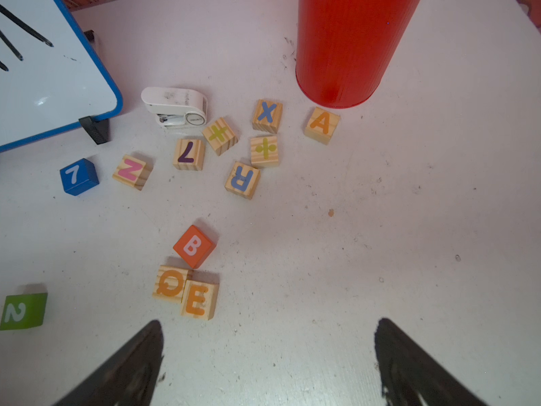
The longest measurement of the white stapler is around 0.064 m.
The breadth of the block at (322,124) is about 0.030 m.
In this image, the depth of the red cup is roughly 0.197 m.
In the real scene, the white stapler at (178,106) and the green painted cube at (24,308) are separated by 0.245 m, point to point.
